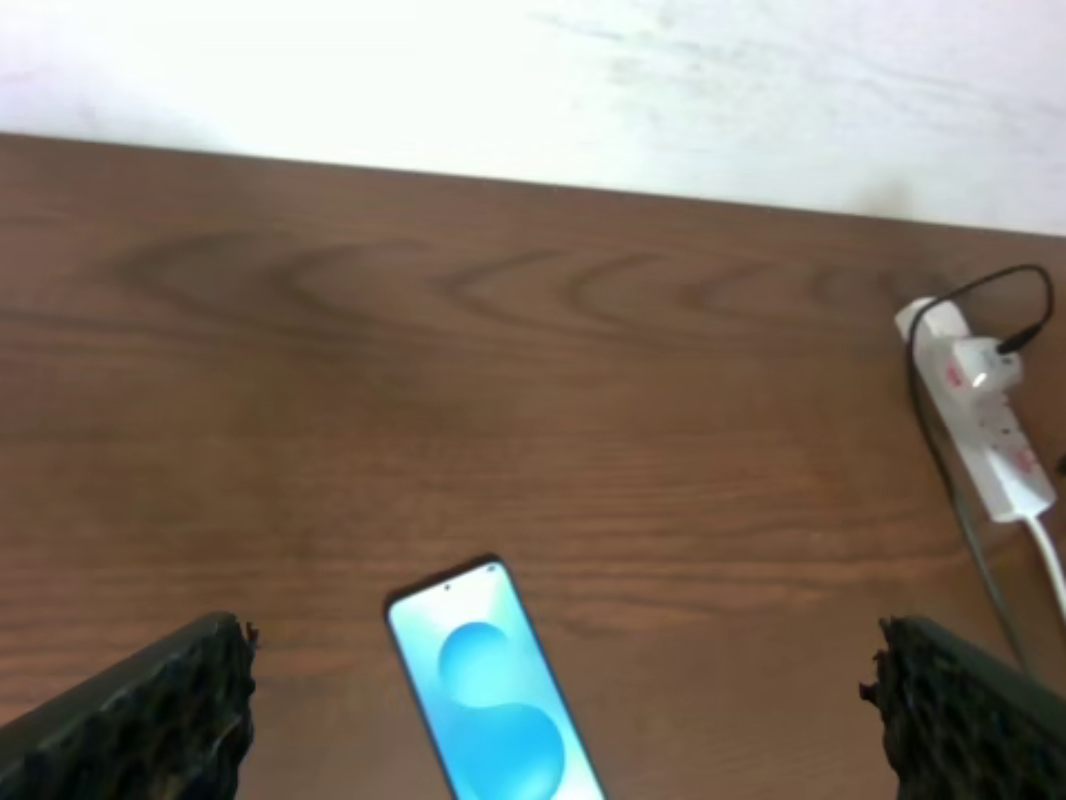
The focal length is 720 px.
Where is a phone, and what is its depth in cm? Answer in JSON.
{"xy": [471, 652], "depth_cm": 40.0}
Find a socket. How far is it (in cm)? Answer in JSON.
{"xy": [998, 458], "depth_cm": 59.7}
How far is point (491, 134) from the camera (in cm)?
53.1
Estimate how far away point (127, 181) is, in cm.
46.0
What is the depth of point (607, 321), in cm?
54.8
